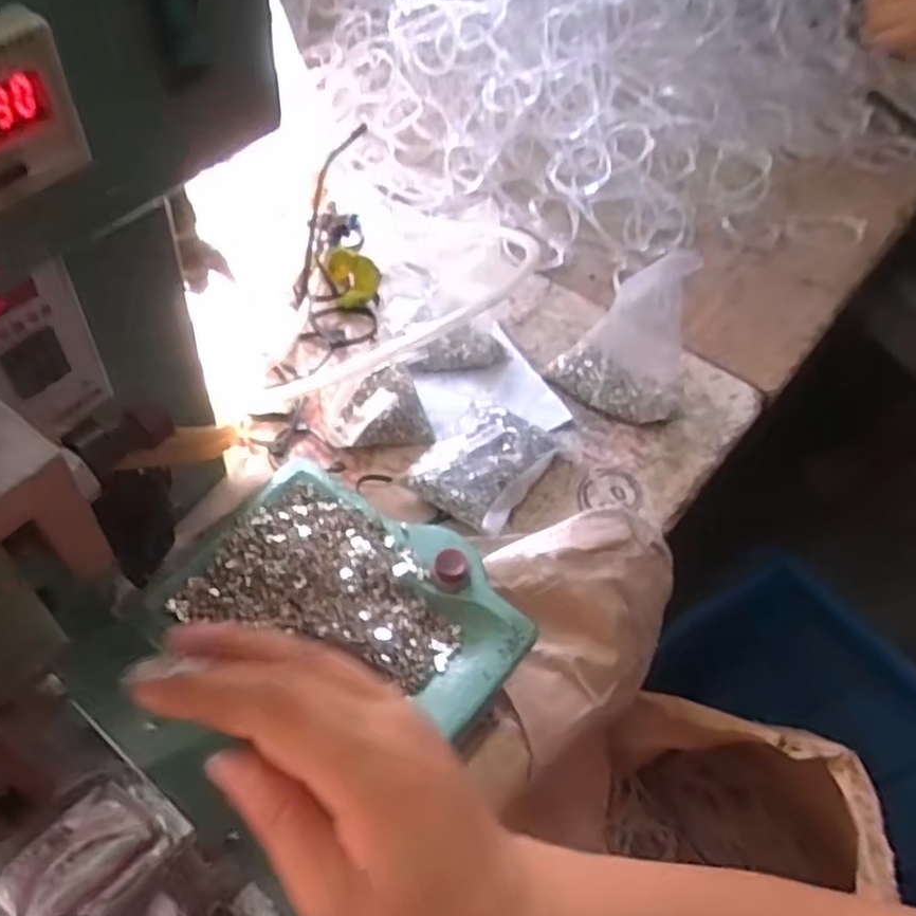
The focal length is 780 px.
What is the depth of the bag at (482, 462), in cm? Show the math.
Edge pixels: (516, 414), (444, 513)
Actual size ≈ 10.1 cm
Size in the image = √((516 − 444)² + (513 − 414)²) = 122 px
Distance from the camera = focal length × actual size / size in the image = 780 × 10.1 / 122 = 64.6 cm
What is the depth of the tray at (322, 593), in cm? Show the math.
Edge pixels: (209, 528), (512, 676)
Actual size ≈ 20.4 cm
Size in the image = √((512 − 209)² + (676 − 528)²) = 337 px
Distance from the camera = focal length × actual size / size in the image = 780 × 20.4 / 337 = 47.2 cm
